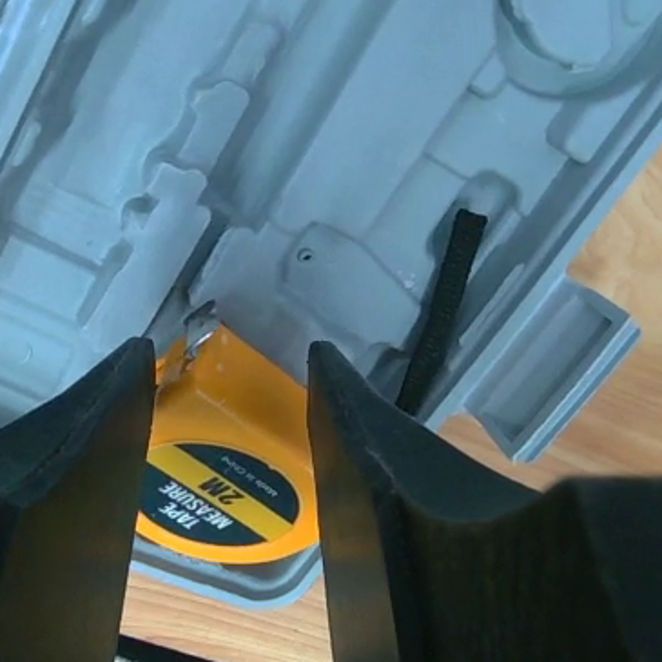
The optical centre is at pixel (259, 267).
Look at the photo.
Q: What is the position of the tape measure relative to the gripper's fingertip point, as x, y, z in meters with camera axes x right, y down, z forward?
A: -0.001, 0.033, 0.015
